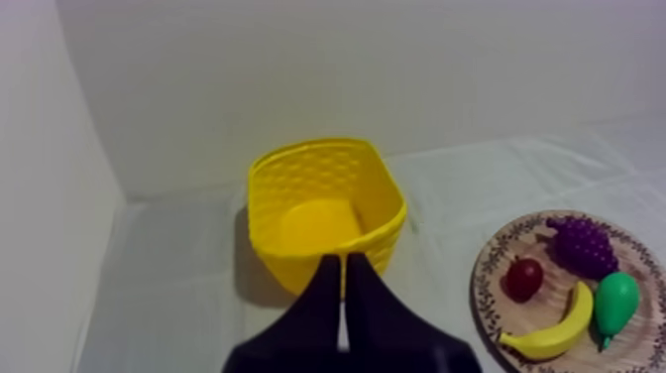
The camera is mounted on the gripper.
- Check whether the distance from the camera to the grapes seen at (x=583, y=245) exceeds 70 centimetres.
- No.
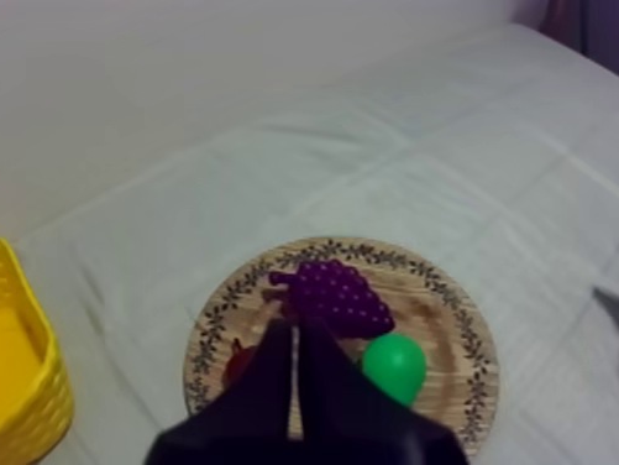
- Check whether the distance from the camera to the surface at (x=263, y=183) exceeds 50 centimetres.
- Yes.
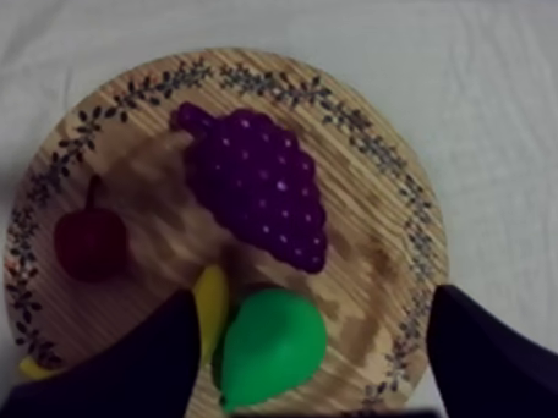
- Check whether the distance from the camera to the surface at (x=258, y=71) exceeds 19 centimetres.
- Yes.
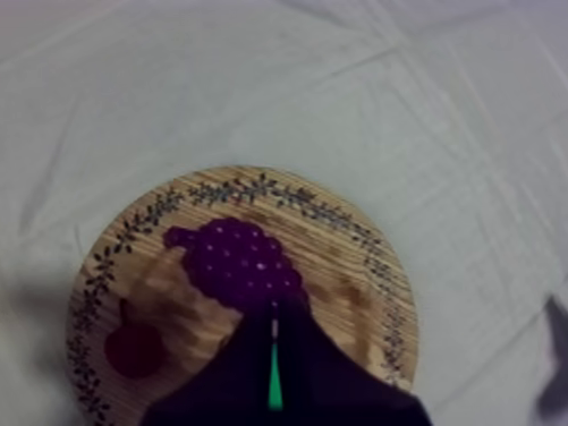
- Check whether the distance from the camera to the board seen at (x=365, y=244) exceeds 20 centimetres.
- Yes.
